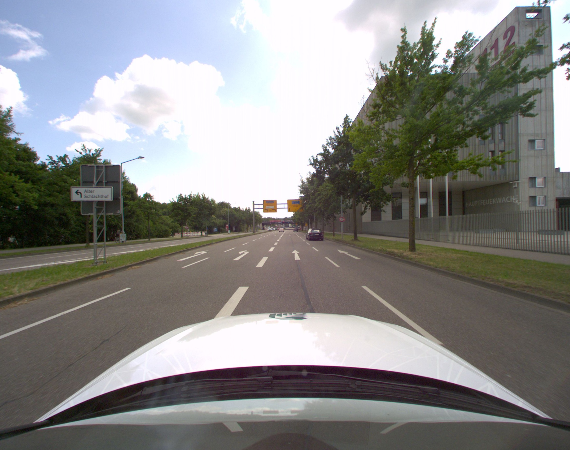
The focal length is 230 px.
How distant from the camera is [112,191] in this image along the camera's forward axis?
8.80 meters

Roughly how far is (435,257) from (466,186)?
109ft

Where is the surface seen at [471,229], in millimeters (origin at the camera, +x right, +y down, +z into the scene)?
(13369, 293, 16455)

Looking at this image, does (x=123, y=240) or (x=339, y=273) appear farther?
(x=123, y=240)

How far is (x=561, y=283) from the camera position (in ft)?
17.5

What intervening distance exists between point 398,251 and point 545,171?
1397 inches

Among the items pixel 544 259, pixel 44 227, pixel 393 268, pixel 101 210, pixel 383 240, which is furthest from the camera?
pixel 101 210

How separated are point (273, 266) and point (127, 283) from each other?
4658mm

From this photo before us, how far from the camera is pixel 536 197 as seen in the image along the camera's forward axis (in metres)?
31.2

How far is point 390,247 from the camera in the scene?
15.1 m

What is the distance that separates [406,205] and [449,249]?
29608 mm

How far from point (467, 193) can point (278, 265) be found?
45.2 metres

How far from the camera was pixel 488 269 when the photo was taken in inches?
290

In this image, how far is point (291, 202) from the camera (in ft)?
180

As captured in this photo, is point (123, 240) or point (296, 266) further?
point (123, 240)

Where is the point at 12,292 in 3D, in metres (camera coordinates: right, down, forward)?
(-5.73, 1.40, 4.82)

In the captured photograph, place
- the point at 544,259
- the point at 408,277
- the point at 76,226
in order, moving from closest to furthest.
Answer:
the point at 408,277 < the point at 544,259 < the point at 76,226

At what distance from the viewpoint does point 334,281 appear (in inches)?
253

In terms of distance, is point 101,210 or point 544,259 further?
point 101,210

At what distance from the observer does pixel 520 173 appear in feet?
101

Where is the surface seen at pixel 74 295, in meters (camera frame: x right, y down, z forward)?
(-4.75, 1.58, 5.16)

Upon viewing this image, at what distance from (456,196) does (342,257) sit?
1580 inches

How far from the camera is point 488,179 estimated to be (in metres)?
30.8
